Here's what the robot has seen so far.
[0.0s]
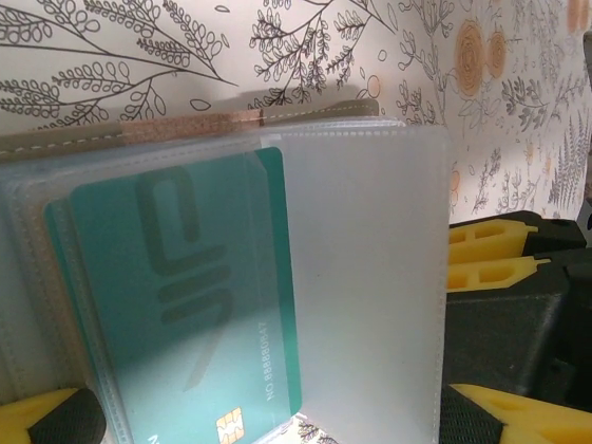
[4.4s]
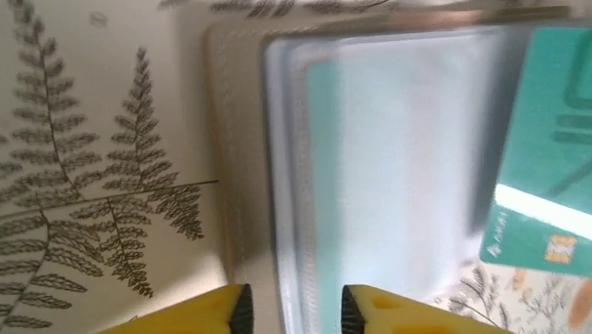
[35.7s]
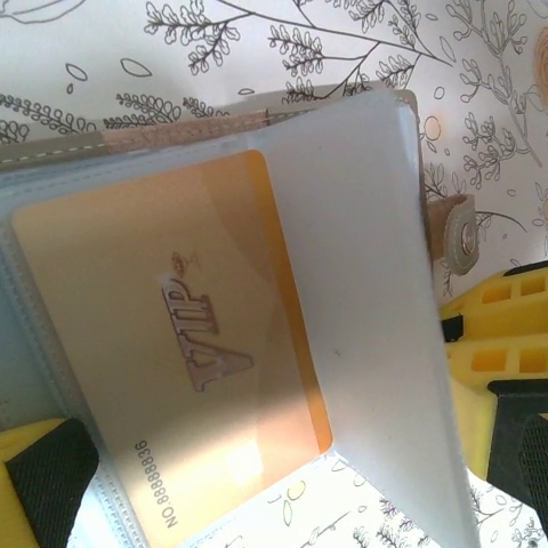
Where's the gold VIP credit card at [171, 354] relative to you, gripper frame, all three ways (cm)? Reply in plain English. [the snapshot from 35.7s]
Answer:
3.0 centimeters to the left, 1.0 centimeters up and 1.5 centimeters forward in the hand's frame.
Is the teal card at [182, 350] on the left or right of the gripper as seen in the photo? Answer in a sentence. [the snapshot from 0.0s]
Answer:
That's left.
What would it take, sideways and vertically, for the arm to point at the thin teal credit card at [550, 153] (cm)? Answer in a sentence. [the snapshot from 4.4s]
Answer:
Jog 8.3 centimeters to the right and 2.1 centimeters up.
